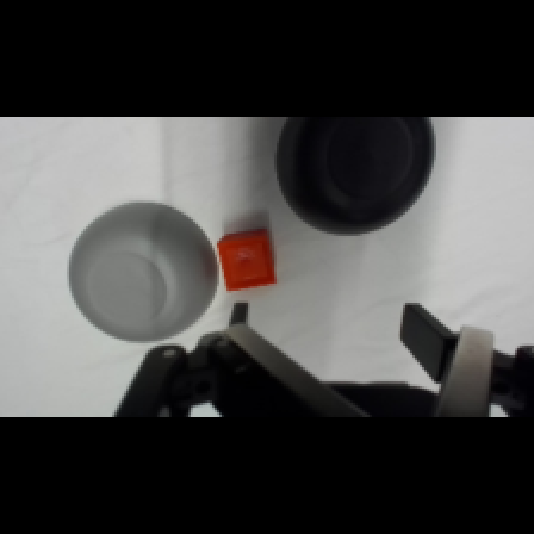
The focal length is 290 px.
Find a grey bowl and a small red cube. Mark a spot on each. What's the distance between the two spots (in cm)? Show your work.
Grey bowl: at (144, 272), depth ≈ 29.4 cm
Small red cube: at (246, 261), depth ≈ 30.9 cm
Difference in the image plane ≈ 10.4 cm
Depth difference = 30.9 - 29.4 = 1.5 cm
Distance = sqrt(difference in the image plane^2 + depth difference^2) = sqrt(10.4^2 + 1.5^2) = 10.5 cm
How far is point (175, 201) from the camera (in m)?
0.339
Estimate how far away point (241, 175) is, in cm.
33.4
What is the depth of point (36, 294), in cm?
36.1
